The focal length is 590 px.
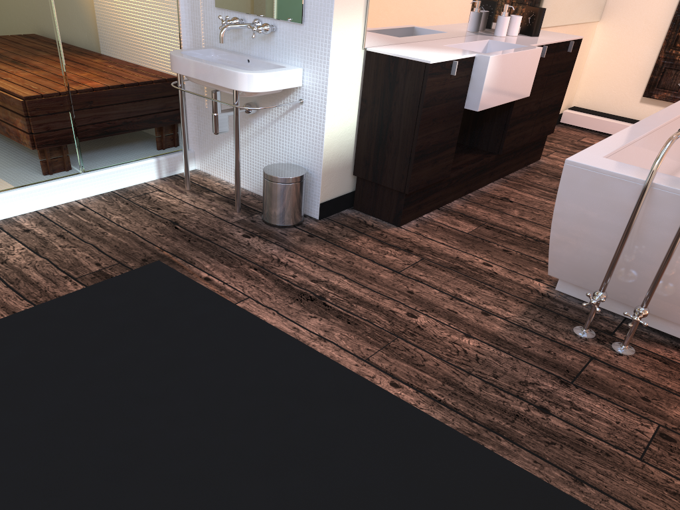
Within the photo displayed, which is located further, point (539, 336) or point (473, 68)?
point (473, 68)

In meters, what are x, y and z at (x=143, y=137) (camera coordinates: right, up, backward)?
(-1.11, 0.79, -3.32)

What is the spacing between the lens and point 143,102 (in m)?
3.23

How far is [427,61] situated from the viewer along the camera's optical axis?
2657mm

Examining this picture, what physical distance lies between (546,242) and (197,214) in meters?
1.84

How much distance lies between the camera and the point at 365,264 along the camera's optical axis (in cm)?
275

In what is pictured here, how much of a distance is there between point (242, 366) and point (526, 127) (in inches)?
137

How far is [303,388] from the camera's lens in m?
0.80

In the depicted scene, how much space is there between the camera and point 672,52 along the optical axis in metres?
4.72

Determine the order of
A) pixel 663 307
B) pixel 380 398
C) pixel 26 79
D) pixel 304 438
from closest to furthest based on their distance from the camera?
pixel 304 438, pixel 380 398, pixel 663 307, pixel 26 79

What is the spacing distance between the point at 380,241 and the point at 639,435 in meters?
1.49

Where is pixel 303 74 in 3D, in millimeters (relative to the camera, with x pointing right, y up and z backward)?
(-174, 982, -2827)

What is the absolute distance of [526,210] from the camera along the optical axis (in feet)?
11.4

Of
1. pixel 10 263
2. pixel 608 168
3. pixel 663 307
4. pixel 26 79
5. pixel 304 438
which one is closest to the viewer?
pixel 304 438

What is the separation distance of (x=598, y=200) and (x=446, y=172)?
115 centimetres

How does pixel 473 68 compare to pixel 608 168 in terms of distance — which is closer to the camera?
pixel 608 168

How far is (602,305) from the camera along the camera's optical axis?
8.24 feet

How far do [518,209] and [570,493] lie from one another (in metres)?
2.10

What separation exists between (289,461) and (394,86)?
2.43 metres

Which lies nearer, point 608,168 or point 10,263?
point 608,168

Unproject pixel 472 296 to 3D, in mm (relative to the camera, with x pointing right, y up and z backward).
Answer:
(579, -78, -2570)

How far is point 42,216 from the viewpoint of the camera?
2936 mm

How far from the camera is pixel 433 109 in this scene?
284 centimetres
